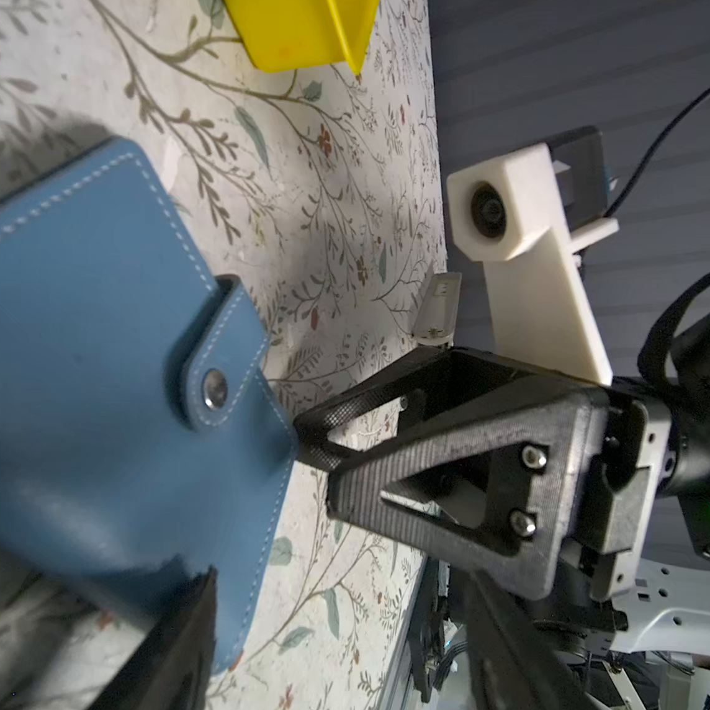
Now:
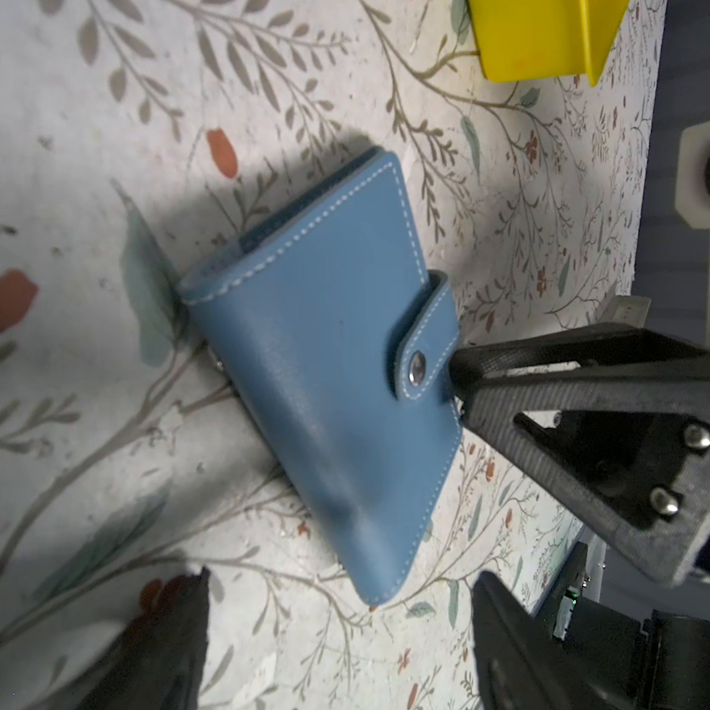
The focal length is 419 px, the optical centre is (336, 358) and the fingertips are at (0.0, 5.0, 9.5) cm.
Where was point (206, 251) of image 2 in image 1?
out of view
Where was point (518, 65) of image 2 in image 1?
[284, 53]
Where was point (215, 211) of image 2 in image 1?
out of view
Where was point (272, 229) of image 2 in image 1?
out of view
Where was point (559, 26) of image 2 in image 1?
[312, 12]
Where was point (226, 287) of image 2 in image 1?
out of view
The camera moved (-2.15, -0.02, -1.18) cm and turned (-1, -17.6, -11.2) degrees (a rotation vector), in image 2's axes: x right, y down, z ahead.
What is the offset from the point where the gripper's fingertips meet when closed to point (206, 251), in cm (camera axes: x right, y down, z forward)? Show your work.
In image 1: out of view, so can't triangulate
Depth by eye ≈ 8.9 cm
Right of the camera ≈ -2.8 cm
Down from the camera ≈ -2.1 cm
Offset = (right, down, depth) - fingertips = (-2.8, -2.1, 8.9) - (0.0, 5.0, 9.5) = (-2.8, -7.1, -0.6) cm
Between the fingers? no
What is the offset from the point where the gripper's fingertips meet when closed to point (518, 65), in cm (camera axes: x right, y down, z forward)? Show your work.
In image 1: (284, 53)
Lens distortion: small, but non-square pixels can throw off triangulation
Depth by eye ≈ 15.9 cm
Right of the camera ≈ 6.9 cm
Down from the camera ≈ -10.5 cm
Offset = (right, down, depth) - fingertips = (6.9, -10.5, 15.9) - (0.0, 5.0, 9.5) = (6.9, -15.5, 6.4) cm
Between the fingers? no
